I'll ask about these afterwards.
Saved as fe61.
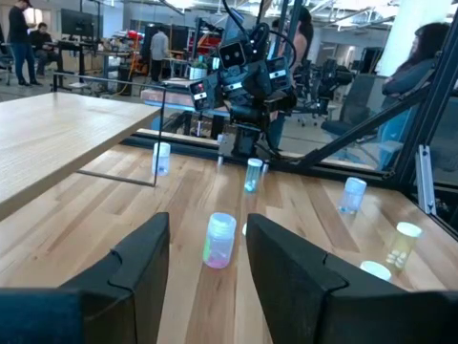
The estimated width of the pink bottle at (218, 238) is 33 mm.
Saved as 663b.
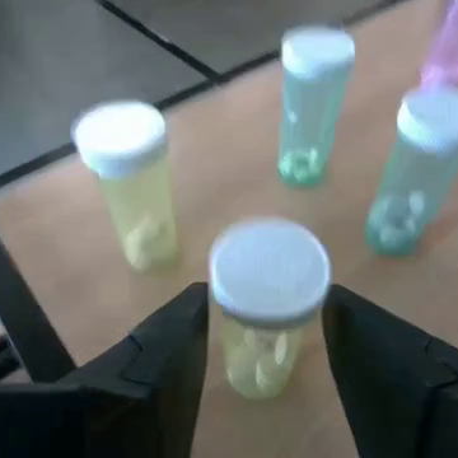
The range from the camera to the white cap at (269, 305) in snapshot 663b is 86 mm.
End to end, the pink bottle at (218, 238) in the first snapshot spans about 69 mm.
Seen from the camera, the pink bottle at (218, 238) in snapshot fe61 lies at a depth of 360 mm.
